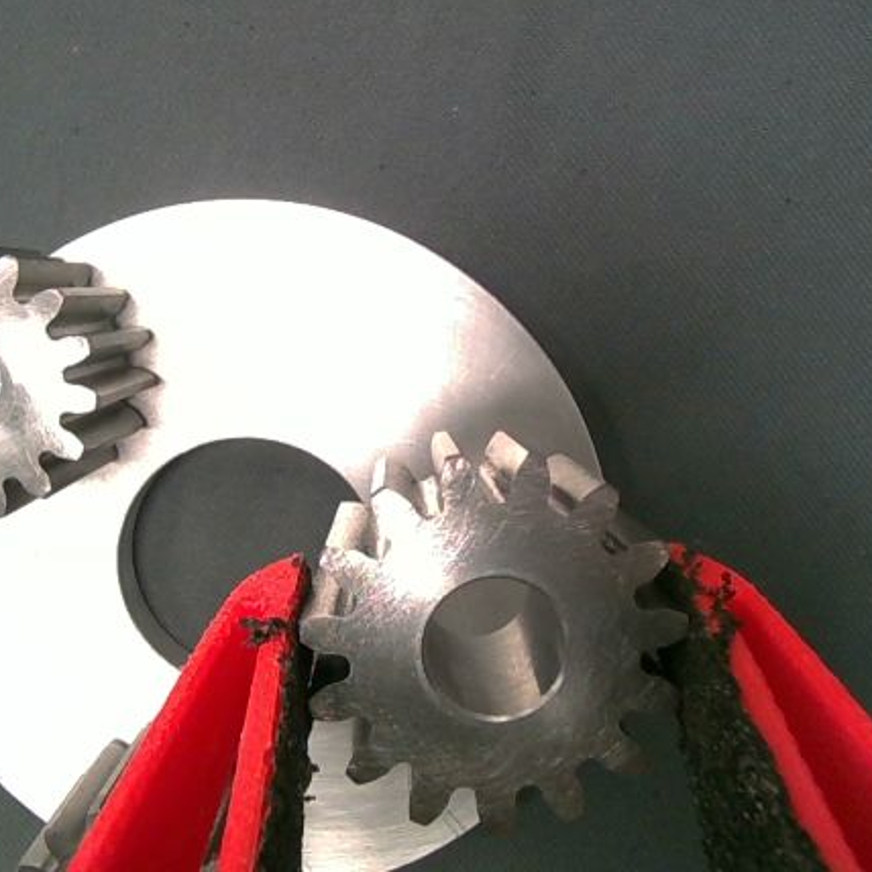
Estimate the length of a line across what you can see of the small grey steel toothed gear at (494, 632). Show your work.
Actual size ≈ 4.2 cm
Edges: (425, 822), (560, 455)
Size in pixels = √((560 − 425)² + (822 − 455)²) = 391 px
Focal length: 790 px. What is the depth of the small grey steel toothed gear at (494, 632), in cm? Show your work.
Distance = focal length × actual size / size in pixels = 790 × 4.2 / 391 = 8.5 cm
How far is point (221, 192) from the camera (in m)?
0.148
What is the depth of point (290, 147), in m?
0.147
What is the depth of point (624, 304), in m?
0.150
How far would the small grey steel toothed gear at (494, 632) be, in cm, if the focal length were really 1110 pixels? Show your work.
Distance = focal length × actual size / size in pixels = 1110 × 4.2 / 391 = 11.9 cm
